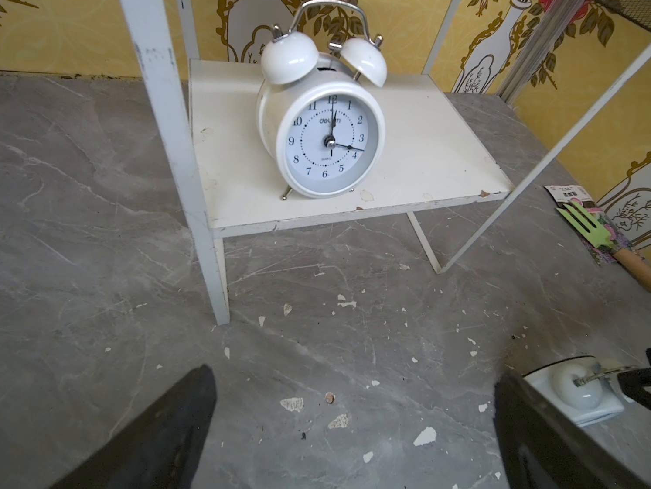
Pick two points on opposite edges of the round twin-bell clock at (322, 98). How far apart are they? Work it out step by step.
Physical size ≈ 7.5 cm
Edges: (258, 97), (375, 99)
Apparent size = √((375 − 258)² + (99 − 97)²) = 117 px
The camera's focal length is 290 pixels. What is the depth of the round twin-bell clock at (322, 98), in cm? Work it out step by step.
Distance = focal length × physical size ÷ apparent size = 290 × 7.5 ÷ 117 = 18.6 cm
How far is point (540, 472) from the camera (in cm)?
7.7
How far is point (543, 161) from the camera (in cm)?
25.7
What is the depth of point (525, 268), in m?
0.457
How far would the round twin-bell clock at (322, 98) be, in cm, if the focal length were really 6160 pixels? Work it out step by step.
Distance = focal length × physical size ÷ apparent size = 6160 × 7.5 ÷ 117 = 394.9 cm
